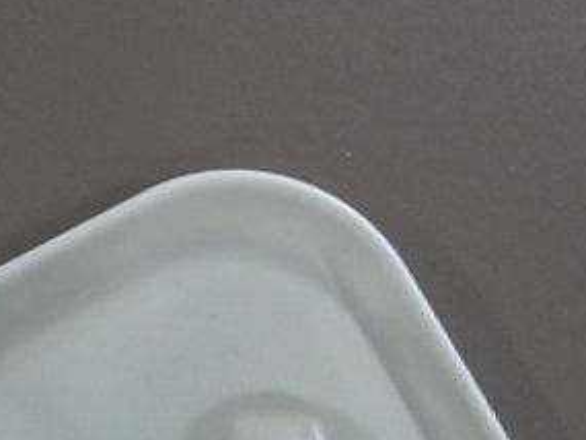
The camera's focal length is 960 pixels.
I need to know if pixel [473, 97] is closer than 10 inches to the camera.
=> yes
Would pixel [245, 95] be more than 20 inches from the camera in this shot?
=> no
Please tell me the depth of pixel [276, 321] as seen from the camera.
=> 7.0 inches
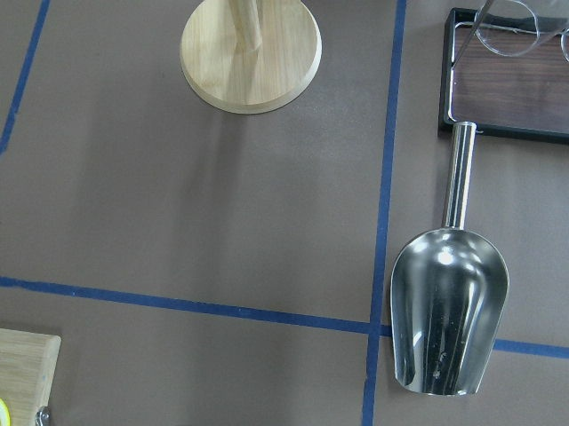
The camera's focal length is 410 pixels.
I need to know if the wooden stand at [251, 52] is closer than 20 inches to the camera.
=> yes
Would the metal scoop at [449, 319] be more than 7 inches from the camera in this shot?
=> yes
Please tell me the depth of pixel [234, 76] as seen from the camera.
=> 16.9 inches
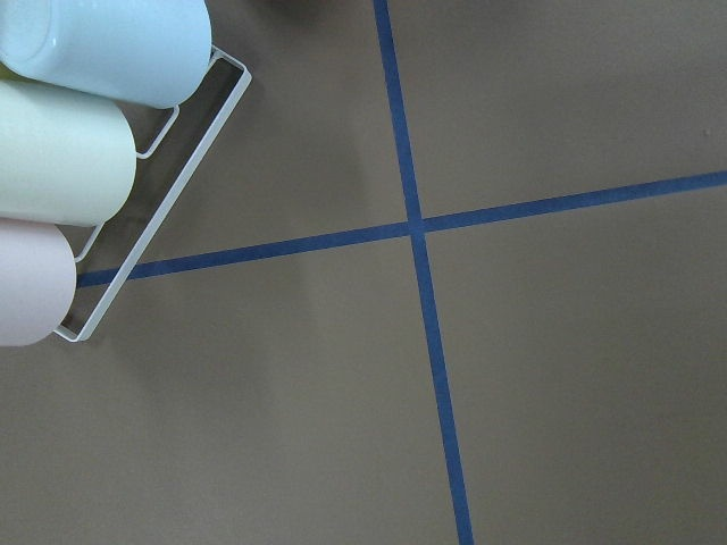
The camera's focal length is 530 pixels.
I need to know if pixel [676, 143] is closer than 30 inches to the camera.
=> yes
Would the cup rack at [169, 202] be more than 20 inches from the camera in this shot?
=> no
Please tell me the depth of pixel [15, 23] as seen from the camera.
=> 9.1 inches
